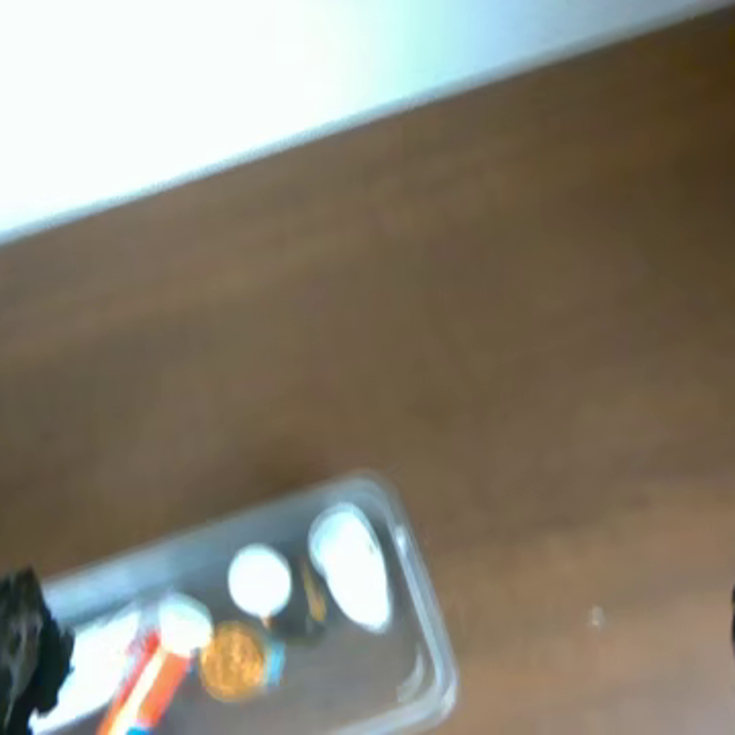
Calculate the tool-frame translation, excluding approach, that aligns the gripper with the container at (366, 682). right 0.0 centimeters, down 29.7 centimeters
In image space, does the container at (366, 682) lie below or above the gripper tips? below
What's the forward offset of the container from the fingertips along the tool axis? 23.4 centimeters
